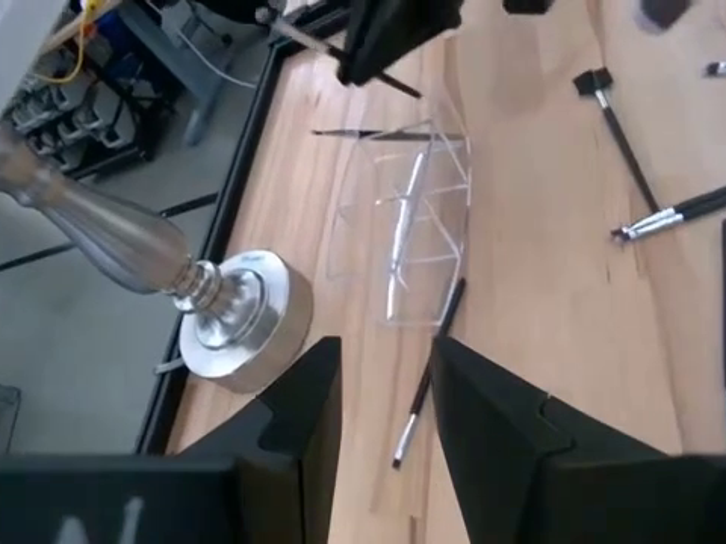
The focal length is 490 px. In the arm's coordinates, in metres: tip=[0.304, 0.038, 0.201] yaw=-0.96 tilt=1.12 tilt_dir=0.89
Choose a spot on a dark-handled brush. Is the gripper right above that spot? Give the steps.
Dark-handled brush: at (459, 286)
Going straight down, the gripper lands at: (572, 540)
Gap right in the picture ≈ -0.029 m
Gap up in the picture ≈ 0.168 m
Picture right, in the arm's axes = (cos(yaw), sin(yaw)) = (cos(-0.96), sin(-0.96)) = (0.574, -0.819)
Picture up, in the arm's axes = (-sin(yaw), cos(yaw)) = (0.819, 0.574)
Move = gap right × picture right + gap up × picture up = -0.029 × (0.574, -0.819) + 0.168 × (0.819, 0.574) = (0.121, 0.120) m
New position = tip + move = (0.304, 0.038) + (0.121, 0.120) = (0.425, 0.158) m
Length of the move = √(0.121² + 0.120²) = 0.170 m
Lined up (within 0.02 m)? 0.170 ≥ 0.02, so no
